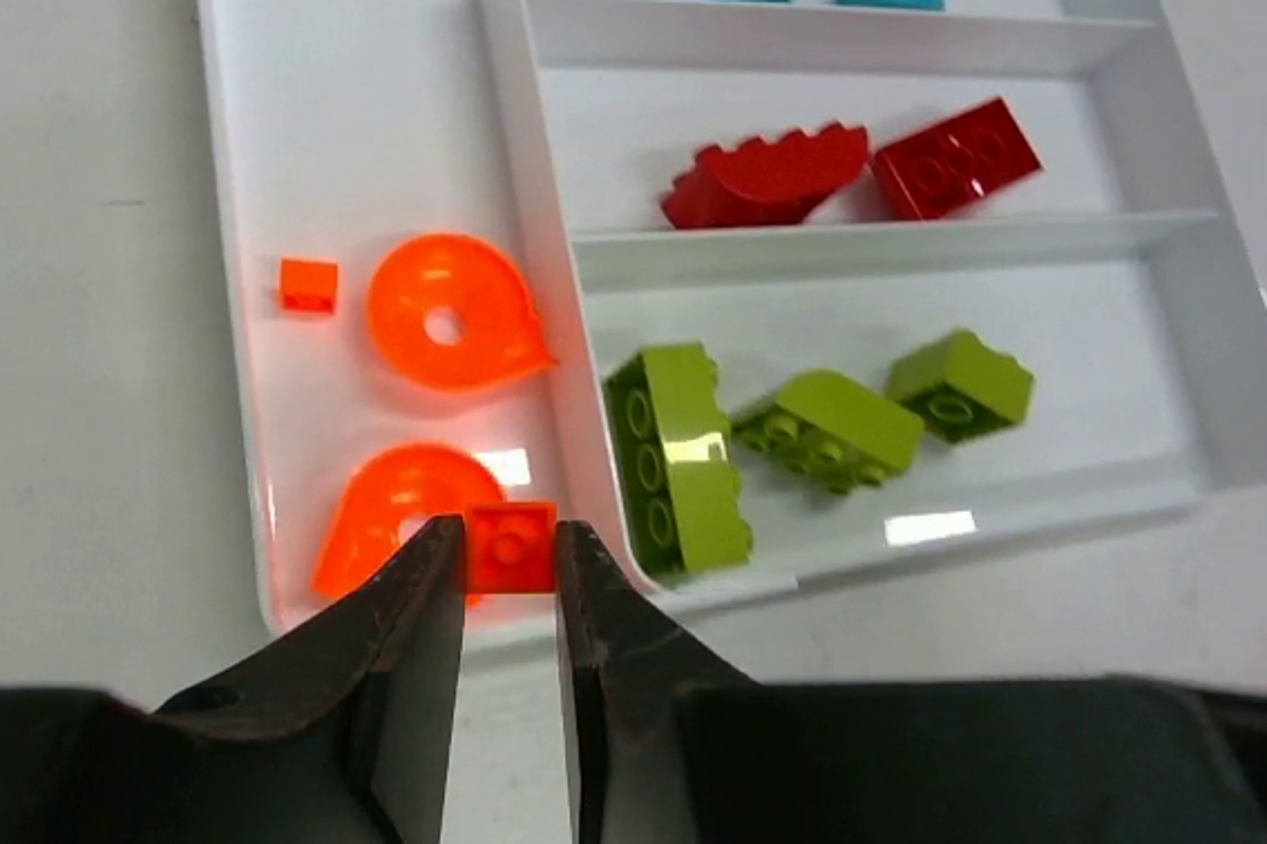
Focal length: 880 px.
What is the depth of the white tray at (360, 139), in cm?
28.2
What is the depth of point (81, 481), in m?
0.229
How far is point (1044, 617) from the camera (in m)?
0.300
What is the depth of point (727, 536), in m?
0.234
